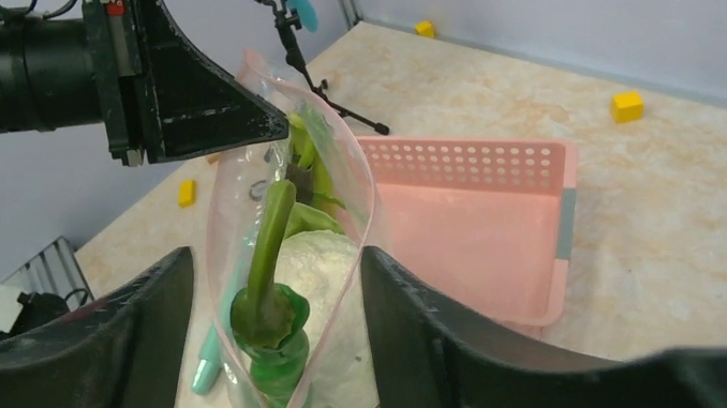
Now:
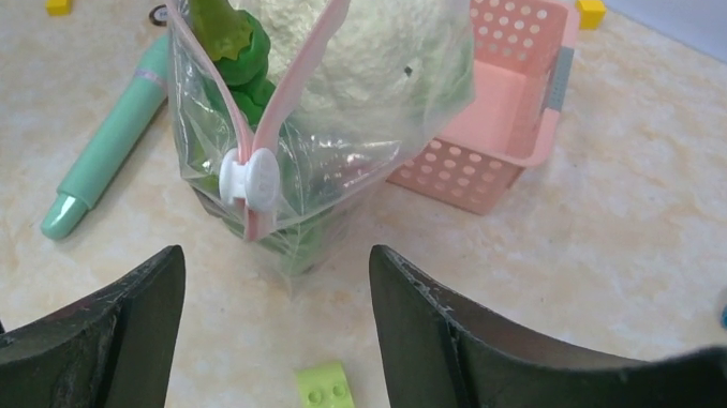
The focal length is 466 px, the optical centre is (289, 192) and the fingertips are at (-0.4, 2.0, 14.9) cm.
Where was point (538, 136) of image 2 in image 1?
[551, 292]
